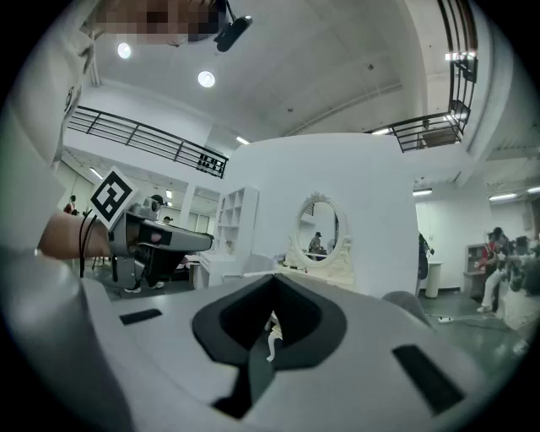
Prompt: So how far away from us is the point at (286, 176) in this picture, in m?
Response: Depth: 1.623 m.

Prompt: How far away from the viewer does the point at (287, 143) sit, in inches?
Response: The point at (287, 143) sits about 70.1 in away.

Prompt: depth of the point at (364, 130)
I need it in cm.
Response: The camera is 314.6 cm from the point at (364, 130).

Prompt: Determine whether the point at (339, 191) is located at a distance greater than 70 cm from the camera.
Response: Yep

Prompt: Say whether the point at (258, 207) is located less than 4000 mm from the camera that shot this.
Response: Yep

